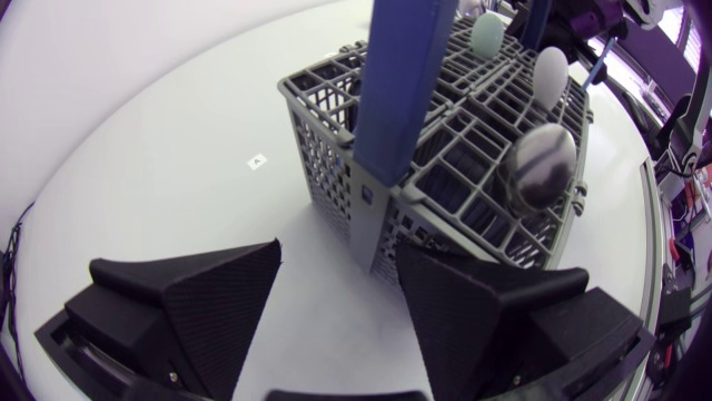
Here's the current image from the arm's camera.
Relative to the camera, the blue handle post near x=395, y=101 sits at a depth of 66 millimetres.
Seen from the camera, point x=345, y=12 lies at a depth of 518 millimetres.
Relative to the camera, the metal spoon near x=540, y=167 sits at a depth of 70 millimetres.
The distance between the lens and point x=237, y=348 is 67 millimetres.
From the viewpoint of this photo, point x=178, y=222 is 204 millimetres away.
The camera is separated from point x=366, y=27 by 454 millimetres.
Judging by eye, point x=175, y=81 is 361 millimetres from the camera.
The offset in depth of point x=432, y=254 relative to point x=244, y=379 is -54 millimetres.
